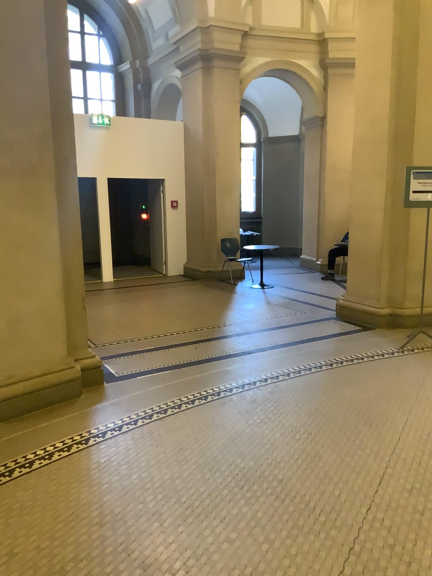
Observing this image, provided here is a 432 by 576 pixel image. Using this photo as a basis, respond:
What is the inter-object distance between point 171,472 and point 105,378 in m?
1.59

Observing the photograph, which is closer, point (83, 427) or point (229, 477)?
point (229, 477)

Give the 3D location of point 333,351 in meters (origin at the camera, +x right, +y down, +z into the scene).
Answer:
(1.16, 0.68, 4.70)

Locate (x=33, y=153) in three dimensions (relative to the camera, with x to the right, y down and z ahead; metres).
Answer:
(-1.29, -0.91, 3.40)

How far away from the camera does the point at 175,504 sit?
242 cm

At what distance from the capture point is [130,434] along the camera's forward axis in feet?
10.3

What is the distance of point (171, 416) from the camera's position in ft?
11.1

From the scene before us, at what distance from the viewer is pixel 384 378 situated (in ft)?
13.2

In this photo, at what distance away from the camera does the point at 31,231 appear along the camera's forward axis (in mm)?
3461

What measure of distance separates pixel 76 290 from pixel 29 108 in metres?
1.40

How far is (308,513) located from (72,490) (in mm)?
1228

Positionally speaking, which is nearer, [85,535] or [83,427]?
[85,535]

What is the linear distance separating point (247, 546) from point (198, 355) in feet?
8.52

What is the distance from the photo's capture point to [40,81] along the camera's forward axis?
336 cm

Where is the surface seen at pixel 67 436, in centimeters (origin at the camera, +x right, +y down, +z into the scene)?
(-96, 101, 311)

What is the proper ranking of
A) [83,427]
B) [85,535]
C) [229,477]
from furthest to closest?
[83,427]
[229,477]
[85,535]

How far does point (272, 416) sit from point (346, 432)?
52 centimetres

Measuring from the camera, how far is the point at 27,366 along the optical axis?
11.6 ft

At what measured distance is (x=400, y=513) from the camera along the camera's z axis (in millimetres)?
2320

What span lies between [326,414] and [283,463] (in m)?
0.74

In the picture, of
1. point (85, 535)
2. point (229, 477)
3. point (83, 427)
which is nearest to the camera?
point (85, 535)

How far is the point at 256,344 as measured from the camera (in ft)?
16.2
